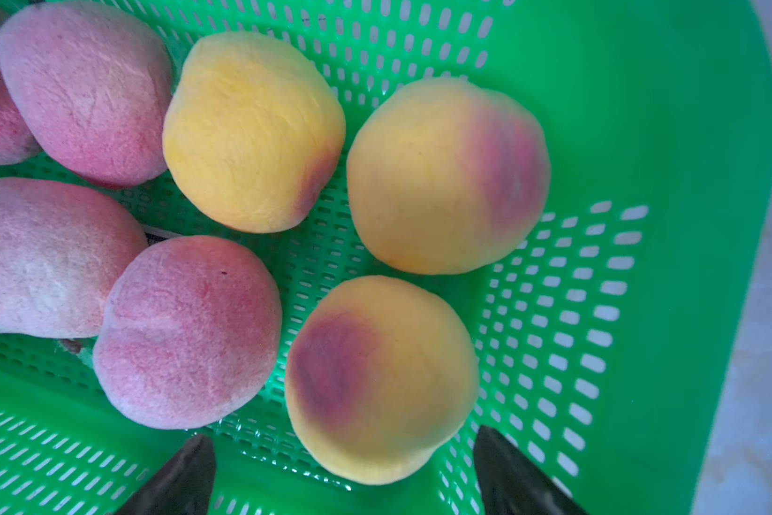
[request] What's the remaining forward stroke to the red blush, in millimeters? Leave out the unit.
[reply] 22
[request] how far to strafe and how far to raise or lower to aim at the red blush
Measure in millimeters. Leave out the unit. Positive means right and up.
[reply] (-6, 10)
